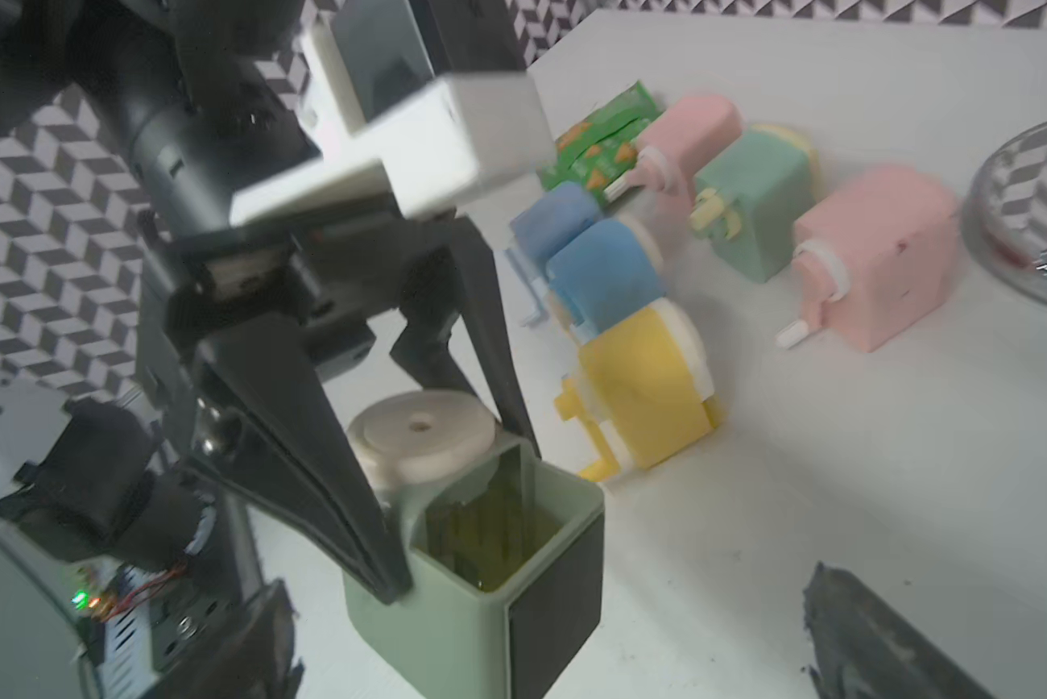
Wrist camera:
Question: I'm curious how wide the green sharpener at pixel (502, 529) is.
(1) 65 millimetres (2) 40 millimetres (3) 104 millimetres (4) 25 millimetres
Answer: 1

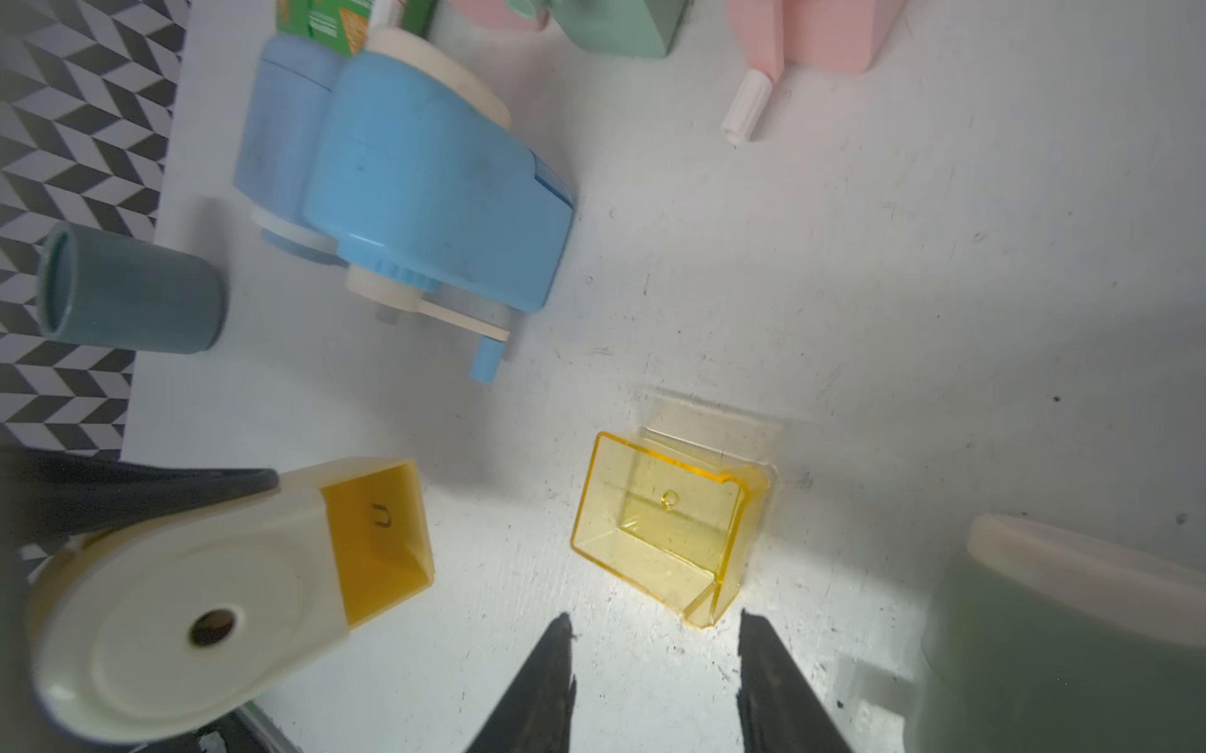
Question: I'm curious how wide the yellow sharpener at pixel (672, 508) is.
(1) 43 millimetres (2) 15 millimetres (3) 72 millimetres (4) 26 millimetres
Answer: 3

